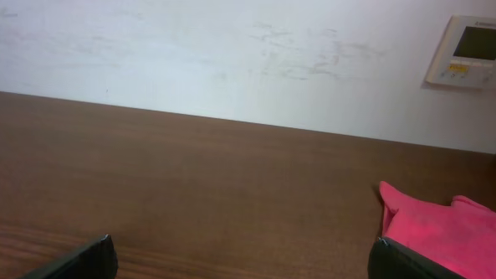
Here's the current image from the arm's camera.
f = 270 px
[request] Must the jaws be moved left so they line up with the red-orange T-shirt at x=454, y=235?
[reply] no
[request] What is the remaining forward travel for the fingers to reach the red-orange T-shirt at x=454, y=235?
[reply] around 20.5 centimeters
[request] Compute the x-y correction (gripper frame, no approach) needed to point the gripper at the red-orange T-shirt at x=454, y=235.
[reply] right by 27.7 centimeters / down by 17.7 centimeters
